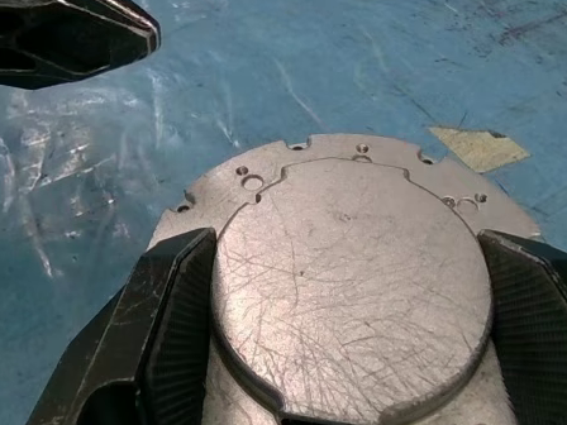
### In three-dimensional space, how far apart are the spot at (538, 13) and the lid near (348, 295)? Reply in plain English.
9.0 in or so.

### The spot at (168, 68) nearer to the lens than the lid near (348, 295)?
No.

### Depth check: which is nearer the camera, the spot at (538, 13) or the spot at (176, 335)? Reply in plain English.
The spot at (176, 335) is closer to the camera.

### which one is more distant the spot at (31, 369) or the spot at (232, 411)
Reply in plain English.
That would be the spot at (31, 369).

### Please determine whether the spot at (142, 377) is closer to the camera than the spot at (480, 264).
Yes.

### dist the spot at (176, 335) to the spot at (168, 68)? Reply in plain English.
Somewhere around 6.4 in.

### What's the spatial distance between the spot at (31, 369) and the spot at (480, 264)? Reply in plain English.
That's roughly 4.6 in.

